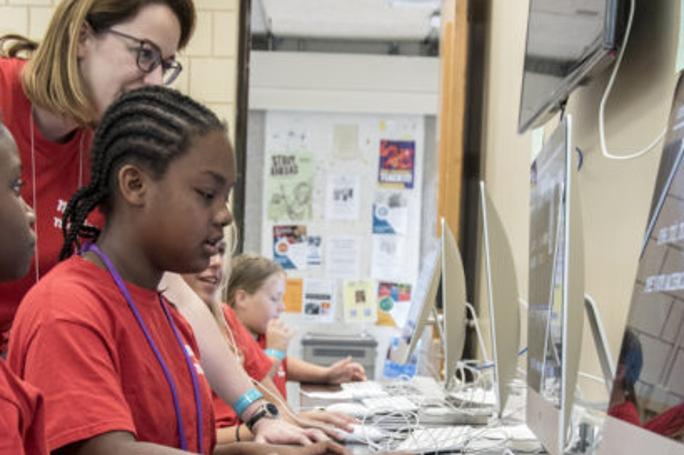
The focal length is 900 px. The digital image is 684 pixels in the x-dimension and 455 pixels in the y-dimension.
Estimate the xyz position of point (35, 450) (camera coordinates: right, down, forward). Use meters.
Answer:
(-0.32, 0.23, 0.92)

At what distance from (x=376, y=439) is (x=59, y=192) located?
77 centimetres

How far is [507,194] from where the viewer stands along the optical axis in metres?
3.13

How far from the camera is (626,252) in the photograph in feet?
5.49

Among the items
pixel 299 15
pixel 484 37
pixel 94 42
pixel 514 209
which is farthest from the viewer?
pixel 299 15

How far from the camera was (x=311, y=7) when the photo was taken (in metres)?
5.82

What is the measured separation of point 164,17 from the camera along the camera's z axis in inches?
69.1

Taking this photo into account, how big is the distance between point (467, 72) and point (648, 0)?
225cm

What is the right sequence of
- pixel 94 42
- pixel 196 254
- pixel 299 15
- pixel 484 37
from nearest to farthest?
1. pixel 196 254
2. pixel 94 42
3. pixel 484 37
4. pixel 299 15

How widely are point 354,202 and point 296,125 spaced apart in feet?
2.21

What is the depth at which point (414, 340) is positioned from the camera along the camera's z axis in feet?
7.82

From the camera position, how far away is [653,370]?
2.64 feet

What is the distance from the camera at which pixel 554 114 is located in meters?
2.36

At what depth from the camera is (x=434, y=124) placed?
6.30m

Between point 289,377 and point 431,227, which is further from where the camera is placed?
point 431,227

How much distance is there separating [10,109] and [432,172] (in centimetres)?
470

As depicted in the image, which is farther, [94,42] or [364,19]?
[364,19]

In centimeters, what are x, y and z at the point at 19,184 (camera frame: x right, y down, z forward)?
(-37, -5, 104)

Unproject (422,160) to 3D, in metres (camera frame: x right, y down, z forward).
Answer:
(0.56, -0.46, 6.23)

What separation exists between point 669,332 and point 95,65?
125 cm

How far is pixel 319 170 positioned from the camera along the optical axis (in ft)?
20.3

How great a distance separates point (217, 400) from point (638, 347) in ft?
5.20
